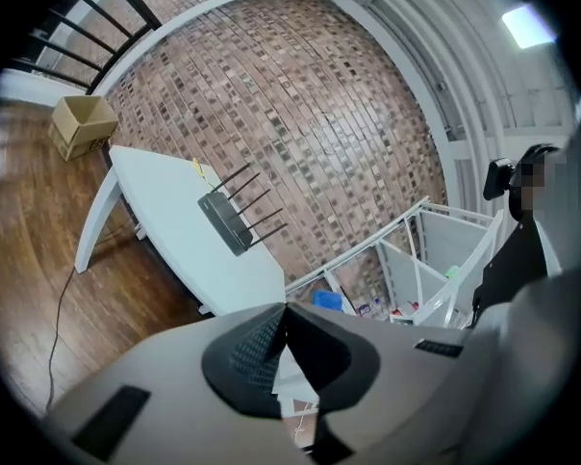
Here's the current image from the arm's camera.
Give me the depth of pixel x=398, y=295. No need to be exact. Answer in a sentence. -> The depth of pixel x=398, y=295 is 41 inches.
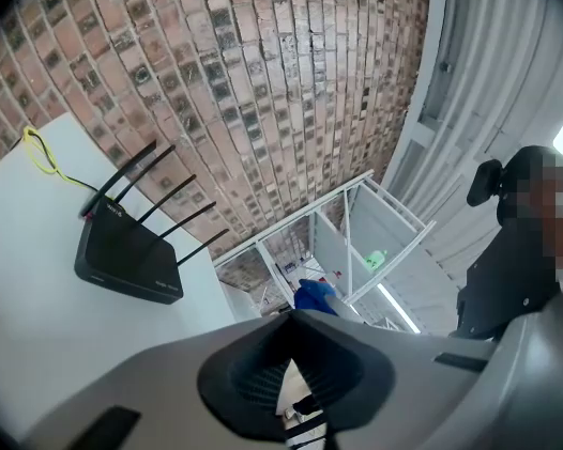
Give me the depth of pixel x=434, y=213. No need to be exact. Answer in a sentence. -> The depth of pixel x=434, y=213 is 64 inches.
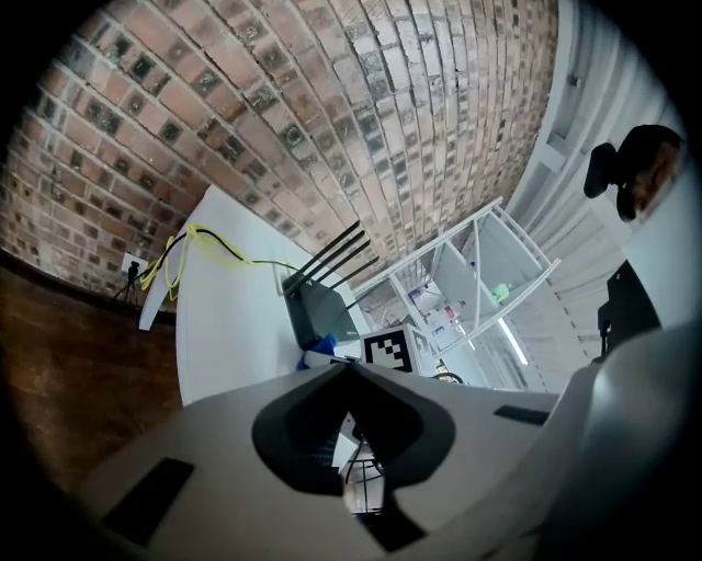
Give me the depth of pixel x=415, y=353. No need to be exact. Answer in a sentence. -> The depth of pixel x=415, y=353 is 7 inches.
